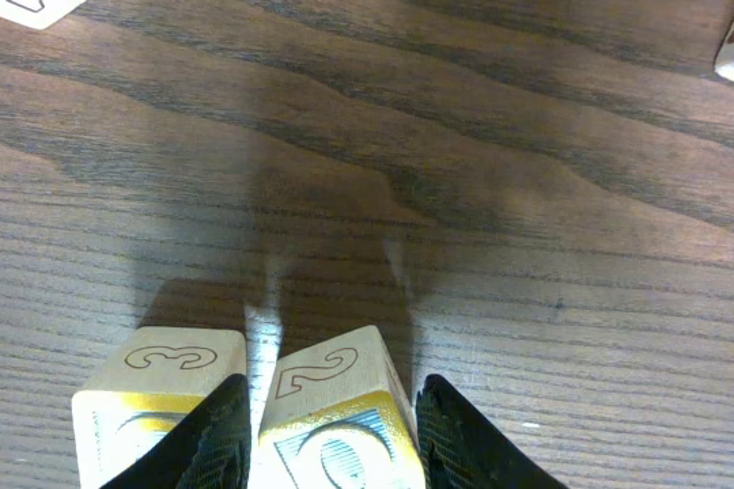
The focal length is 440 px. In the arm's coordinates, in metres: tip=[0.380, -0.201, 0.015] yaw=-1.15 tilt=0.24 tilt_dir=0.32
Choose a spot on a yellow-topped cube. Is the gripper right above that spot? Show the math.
Yellow-topped cube: at (335, 408)
Spot straight below the gripper: (325, 401)
Offset right in the picture ≈ 0.002 m
Offset up in the picture ≈ 0.004 m
Picture right, in the arm's axes = (cos(yaw), sin(yaw)) = (cos(-1.15), sin(-1.15)) = (0.408, -0.913)
Picture up, in the arm's axes = (-sin(yaw), cos(yaw)) = (0.913, 0.408)
Move = offset right · picture right + offset up · picture up = 0.002 · (0.408, -0.913) + 0.004 · (0.913, 0.408) = (0.004, 0.000) m
Goal = tip + move = (0.380, -0.201) + (0.004, 0.000) = (0.384, -0.201) m
Length of the move = √(0.004² + 0.000²) = 0.004 m
Lined up (within 0.02 m)? 0.004 < 0.02, so yes
